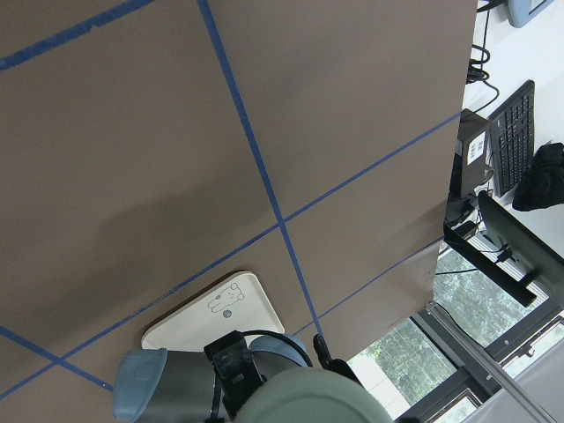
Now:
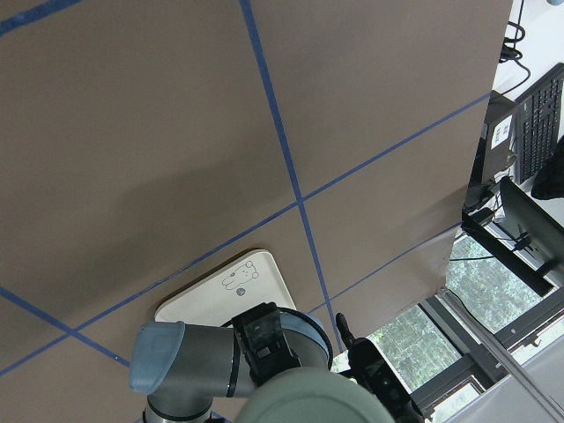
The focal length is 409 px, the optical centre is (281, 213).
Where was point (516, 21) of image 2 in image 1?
[481, 44]
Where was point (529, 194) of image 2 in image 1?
[509, 206]
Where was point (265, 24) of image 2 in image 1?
[237, 58]
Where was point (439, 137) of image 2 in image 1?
[414, 155]
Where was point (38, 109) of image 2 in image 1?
[19, 145]
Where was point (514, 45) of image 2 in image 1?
[481, 66]
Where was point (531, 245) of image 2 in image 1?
[513, 256]
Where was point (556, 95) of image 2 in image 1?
[528, 111]
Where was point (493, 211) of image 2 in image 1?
[476, 224]
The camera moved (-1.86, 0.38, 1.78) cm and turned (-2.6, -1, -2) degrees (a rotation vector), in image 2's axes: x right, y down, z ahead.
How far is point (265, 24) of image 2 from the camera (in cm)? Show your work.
Same point in image 1: (237, 58)
Lens distortion: small
Without the rotation = (237, 58) rotated by (2.6, 1, 2) degrees = (249, 35)
Disparity in x = 249 − 265 = -16 px
Pixels from centre = 249 − 281 = -32 px
Depth = (focal length × move right − pixels from centre × move ahead) ÷ disparity = (409 × (-1.86) − (-32) × 1.78) ÷ (-16) = (-760.74 − (-56.96)) ÷ (-16) = -703.78 ÷ (-16) = 44.0 cm
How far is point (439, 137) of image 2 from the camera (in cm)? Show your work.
Same point in image 1: (414, 155)
Lens distortion: small
Without the rotation = (414, 155) rotated by (2.6, 1, 2) degrees = (425, 140)
Disparity in x = 425 − 439 = -14 px
Pixels from centre = 425 − 281 = 144 px
Depth = (focal length × move right − pixels from centre × move ahead) ÷ disparity = (409 × (-1.86) − 144 × 1.78) ÷ (-14) = (-760.74 − 256.32) ÷ (-14) = -1017.06 ÷ (-14) = 72.6 cm
